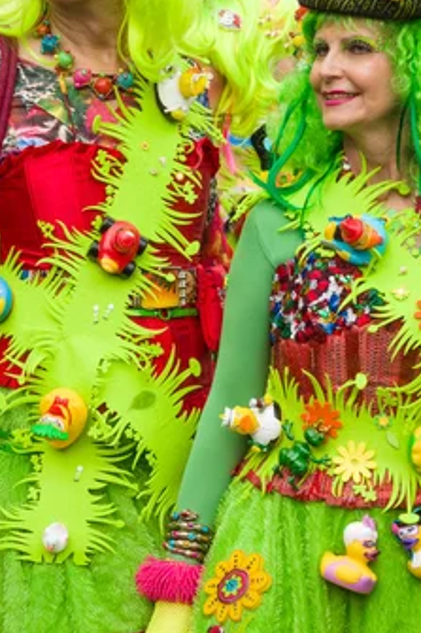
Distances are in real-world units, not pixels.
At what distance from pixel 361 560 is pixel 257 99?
2.19 meters

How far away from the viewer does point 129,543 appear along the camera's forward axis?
3.87 meters

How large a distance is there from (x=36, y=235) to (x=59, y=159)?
0.15 meters

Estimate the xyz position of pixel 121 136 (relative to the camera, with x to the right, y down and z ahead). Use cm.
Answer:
(-17, -35, 399)

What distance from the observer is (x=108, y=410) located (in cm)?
388

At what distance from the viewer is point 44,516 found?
3833mm

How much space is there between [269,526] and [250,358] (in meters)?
0.30

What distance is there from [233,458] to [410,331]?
40 centimetres

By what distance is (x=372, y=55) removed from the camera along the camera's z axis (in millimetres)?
3625

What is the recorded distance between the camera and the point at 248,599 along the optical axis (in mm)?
3475

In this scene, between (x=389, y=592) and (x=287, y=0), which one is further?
(x=287, y=0)

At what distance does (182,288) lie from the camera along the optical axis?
4013 millimetres

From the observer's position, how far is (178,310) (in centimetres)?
401

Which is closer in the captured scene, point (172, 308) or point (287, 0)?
point (172, 308)

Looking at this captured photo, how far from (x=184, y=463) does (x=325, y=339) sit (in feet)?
1.79

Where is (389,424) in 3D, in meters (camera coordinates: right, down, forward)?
(0.31, 0.18, 3.54)

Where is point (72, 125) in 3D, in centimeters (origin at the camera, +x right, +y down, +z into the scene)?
(-26, -36, 394)

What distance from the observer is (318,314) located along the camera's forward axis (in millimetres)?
3544

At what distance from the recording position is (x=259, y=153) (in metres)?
5.27

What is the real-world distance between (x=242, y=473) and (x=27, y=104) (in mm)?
822

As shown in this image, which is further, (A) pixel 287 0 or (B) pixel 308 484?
(A) pixel 287 0
